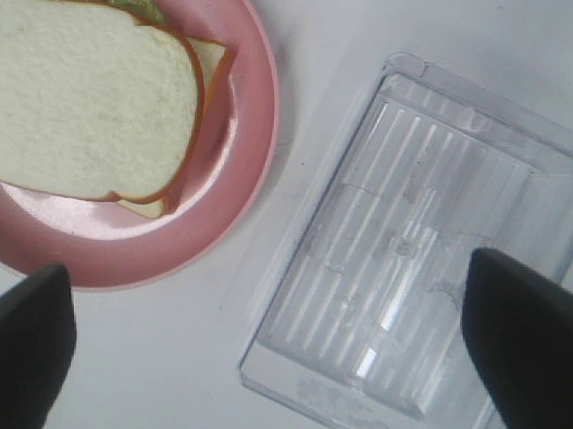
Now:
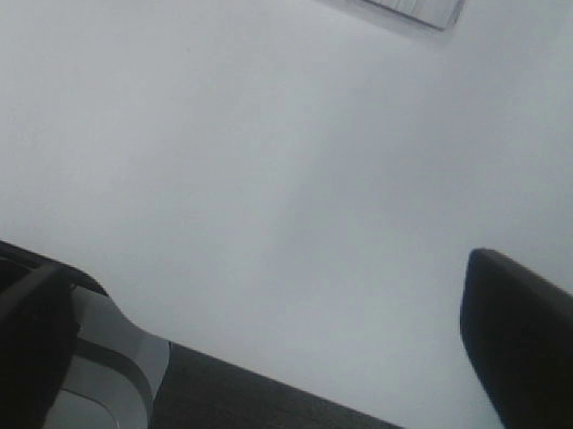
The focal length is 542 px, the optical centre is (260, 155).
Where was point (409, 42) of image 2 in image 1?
out of view
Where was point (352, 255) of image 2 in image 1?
out of view
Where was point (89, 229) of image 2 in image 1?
out of view
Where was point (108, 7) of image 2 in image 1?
[78, 375]
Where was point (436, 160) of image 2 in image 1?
out of view
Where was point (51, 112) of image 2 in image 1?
out of view
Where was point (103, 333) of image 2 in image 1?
out of view
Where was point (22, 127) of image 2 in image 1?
out of view
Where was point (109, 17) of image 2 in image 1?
[78, 387]
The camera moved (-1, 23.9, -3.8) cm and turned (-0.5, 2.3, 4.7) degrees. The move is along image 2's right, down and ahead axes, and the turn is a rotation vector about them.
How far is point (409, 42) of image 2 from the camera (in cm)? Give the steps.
Match in image 1: out of view, so can't triangulate
Estimated depth ≈ 37.7 cm
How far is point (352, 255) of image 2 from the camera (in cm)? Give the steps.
Match in image 1: out of view, so can't triangulate
Estimated depth ≈ 38.0 cm
